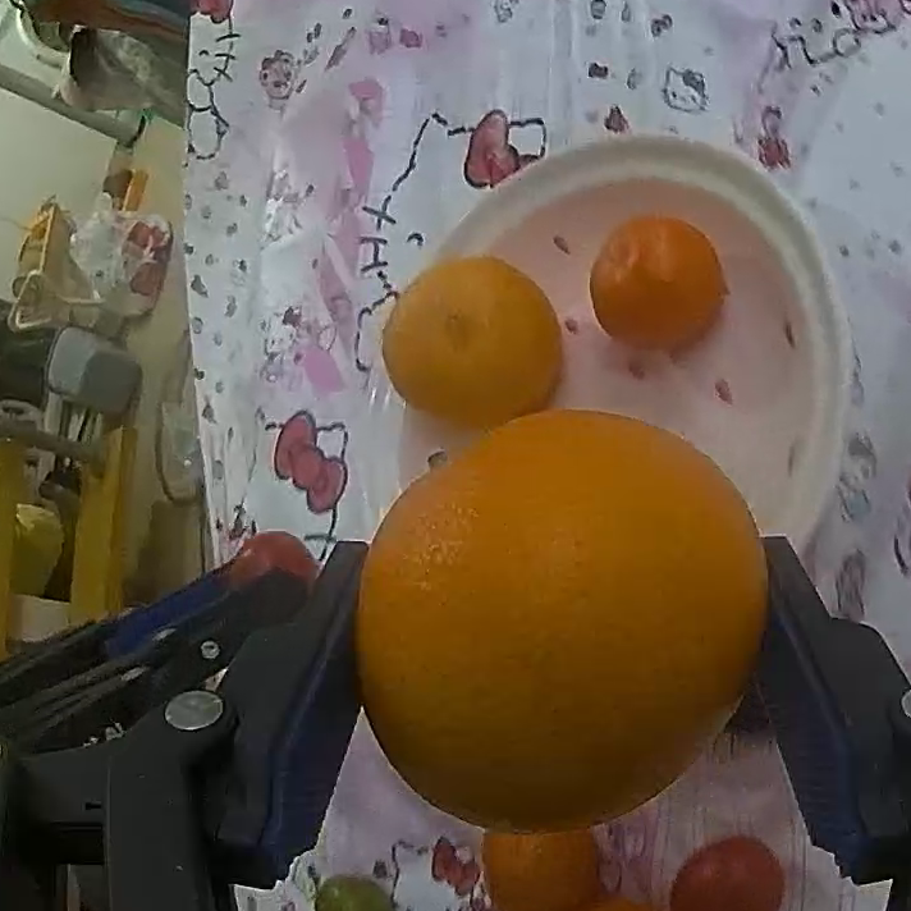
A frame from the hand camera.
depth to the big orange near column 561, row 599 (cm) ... 9.0
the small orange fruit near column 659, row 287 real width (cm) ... 4.3
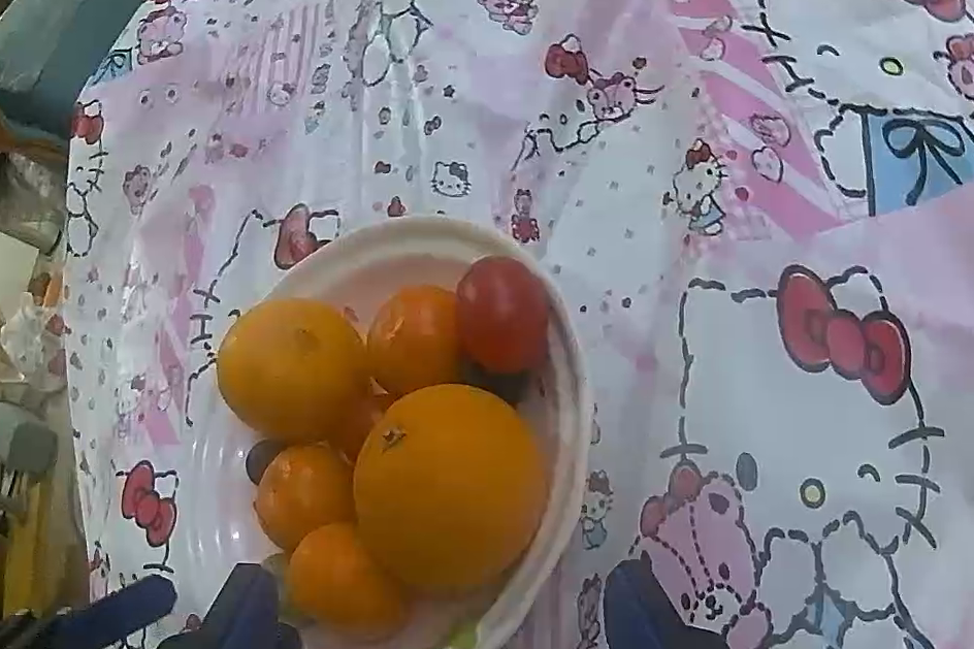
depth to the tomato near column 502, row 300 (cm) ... 19.5
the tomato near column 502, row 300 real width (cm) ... 2.9
